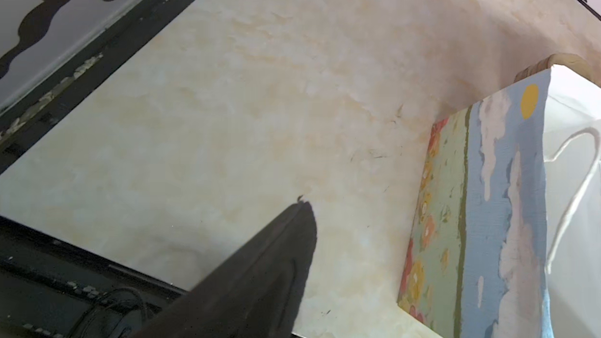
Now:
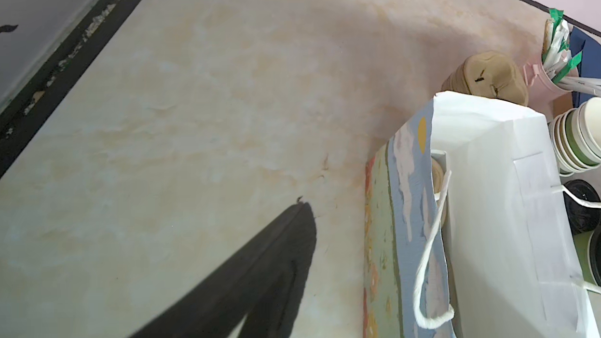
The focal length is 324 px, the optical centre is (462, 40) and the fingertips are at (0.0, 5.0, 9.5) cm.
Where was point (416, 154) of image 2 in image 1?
[511, 120]
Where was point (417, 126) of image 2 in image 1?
[521, 93]
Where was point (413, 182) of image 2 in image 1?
[500, 145]
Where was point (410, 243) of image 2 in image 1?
[485, 202]
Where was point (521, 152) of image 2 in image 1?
out of view
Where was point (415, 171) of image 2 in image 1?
[505, 136]
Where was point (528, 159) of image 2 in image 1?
out of view
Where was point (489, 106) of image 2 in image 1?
[594, 97]
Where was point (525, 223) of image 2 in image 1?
[600, 225]
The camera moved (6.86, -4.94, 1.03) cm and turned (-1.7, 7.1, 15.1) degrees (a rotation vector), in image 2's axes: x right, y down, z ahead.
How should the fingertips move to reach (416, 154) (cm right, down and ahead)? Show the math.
Match in image 1: (511, 120)
Lens distortion: small
Corrected for the turn = (511, 120) rotated by (1.7, -7.1, -15.1) degrees = (488, 99)
Shift in x = 488 - 416 = 72 px
Pixels from centre = 488 - 462 = 26 px
Depth = (focal length · move right - pixels from centre · move ahead) / shift = (324 · 6.86 - 26 · 1.03) / 72 = (2222.64 - 26.78) / 72 = 2195.86 / 72 = 30.5 cm
Right of the camera ≈ -4.3 cm
Down from the camera ≈ 10.0 cm
From the fingertips = (right, down, depth) - fingertips = (-4.3, 10.0, 30.5) - (0.0, 5.0, 9.5) = (-4.3, 5.0, 21.0) cm
Would the fingertips close on that exact spot? no
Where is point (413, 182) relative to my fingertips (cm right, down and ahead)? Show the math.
Match in image 1: (500, 145)
Lens distortion: small
Corrected for the turn = (500, 145) rotated by (1.7, -7.1, -15.1) degrees = (484, 125)
Shift in x = 484 - 413 = 71 px
Pixels from centre = 484 - 462 = 22 px
Depth = (focal length · move right - pixels from centre · move ahead) / shift = (324 · 6.86 - 22 · 1.03) / 71 = (2222.64 - 22.66) / 71 = 2199.98 / 71 = 31.0 cm
Right of the camera ≈ -4.7 cm
Down from the camera ≈ 12.7 cm
From the fingertips = (right, down, depth) - fingertips = (-4.7, 12.7, 31.0) - (0.0, 5.0, 9.5) = (-4.7, 7.7, 21.5) cm
Would the fingertips close on that exact spot? no
